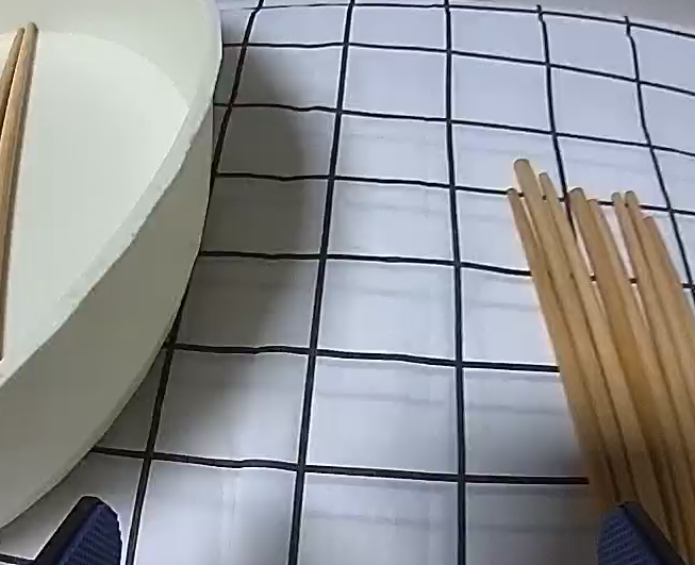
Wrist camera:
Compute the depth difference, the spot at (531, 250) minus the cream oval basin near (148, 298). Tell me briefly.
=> 7.3 centimetres behind.
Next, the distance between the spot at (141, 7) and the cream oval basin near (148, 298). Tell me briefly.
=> Looks like 14.8 centimetres.
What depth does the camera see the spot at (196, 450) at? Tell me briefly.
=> About 18.5 centimetres.
